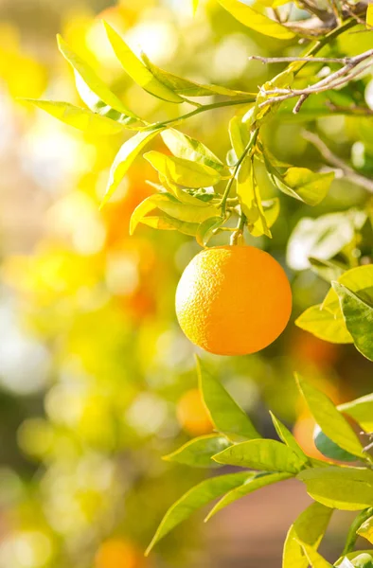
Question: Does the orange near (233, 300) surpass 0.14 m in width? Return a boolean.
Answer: False

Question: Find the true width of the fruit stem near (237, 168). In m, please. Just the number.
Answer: 0.003

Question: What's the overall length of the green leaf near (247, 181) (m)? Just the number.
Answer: 0.080

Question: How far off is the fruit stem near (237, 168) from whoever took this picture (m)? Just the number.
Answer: 0.670

